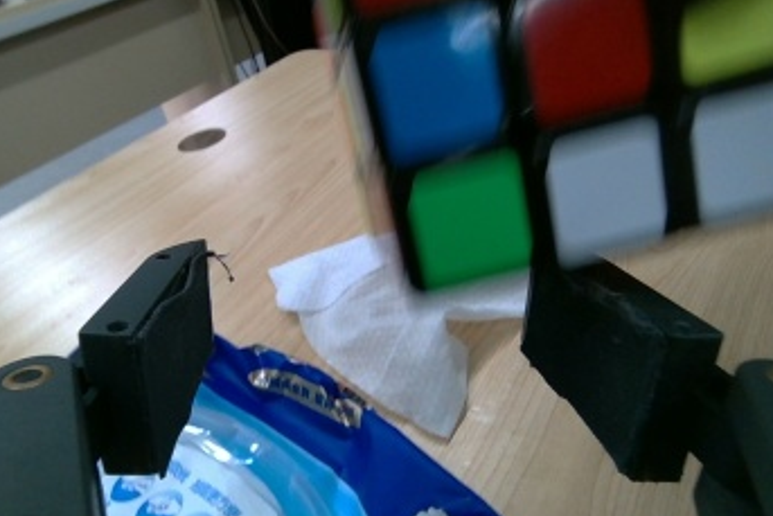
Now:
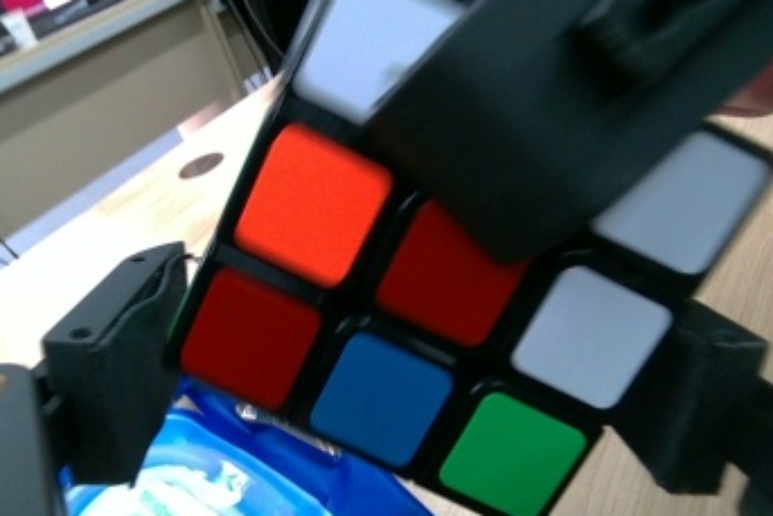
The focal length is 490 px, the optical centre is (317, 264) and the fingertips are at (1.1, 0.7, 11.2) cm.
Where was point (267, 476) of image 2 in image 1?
[280, 443]
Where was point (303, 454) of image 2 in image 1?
[317, 425]
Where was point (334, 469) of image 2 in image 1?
[349, 441]
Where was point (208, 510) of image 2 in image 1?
[223, 468]
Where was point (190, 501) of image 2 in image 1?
[205, 460]
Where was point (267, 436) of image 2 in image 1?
[278, 405]
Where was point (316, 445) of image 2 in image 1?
[331, 414]
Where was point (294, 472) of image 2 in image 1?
[307, 441]
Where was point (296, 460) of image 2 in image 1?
[310, 431]
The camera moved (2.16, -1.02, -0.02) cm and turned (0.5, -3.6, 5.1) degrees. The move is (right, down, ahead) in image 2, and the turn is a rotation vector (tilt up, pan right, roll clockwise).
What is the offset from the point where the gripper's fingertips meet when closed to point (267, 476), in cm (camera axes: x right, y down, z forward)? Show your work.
Same point in image 1: (280, 443)
Lens distortion: small
Corrected for the turn = (280, 443) rotated by (-0.5, 3.6, -5.1) degrees = (327, 449)
Disparity in x = 327 - 267 = 60 px
Pixels from centre = 327 - 317 = 10 px
Depth = (focal length * move right - pixels from centre * move ahead) / disparity = (490 * 2.16 - 10 * (-0.02)) / 60 = (1058.4 - (-0.2)) / 60 = 1058.6 / 60 = 17.6 cm
Right of the camera = (x - centre x) * depth / focal length = (267 - 317) * 17.6 / 490 = -1.8 cm
Down from the camera = (y - centre y) * depth / focal length = (476 - 264) * 17.6 / 490 = 7.6 cm
Offset = (right, down, depth) - fingertips = (-1.8, 7.6, 17.6) - (1.1, 0.7, 11.2) = (-2.9, 6.9, 6.4) cm
If I closed now, would that point be between the fingertips? no
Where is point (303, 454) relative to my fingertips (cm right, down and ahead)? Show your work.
Same point in image 1: (317, 425)
Lens distortion: small
Corrected for the turn = (317, 425) rotated by (-0.5, 3.6, -5.1) degrees = (362, 428)
Disparity in x = 362 - 303 = 59 px
Pixels from centre = 362 - 317 = 45 px
Depth = (focal length * move right - pixels from centre * move ahead) / disparity = (490 * 2.16 - 45 * (-0.02)) / 59 = (1058.4 - (-0.9)) / 59 = 1059.3 / 59 = 18.0 cm
Right of the camera = (x - centre x) * depth / focal length = (303 - 317) * 18.0 / 490 = -0.5 cm
Down from the camera = (y - centre y) * depth / focal length = (454 - 264) * 18.0 / 490 = 7.0 cm
Offset = (right, down, depth) - fingertips = (-0.5, 7.0, 18.0) - (1.1, 0.7, 11.2) = (-1.6, 6.3, 6.8) cm
If I closed now, would that point be between the fingertips? no
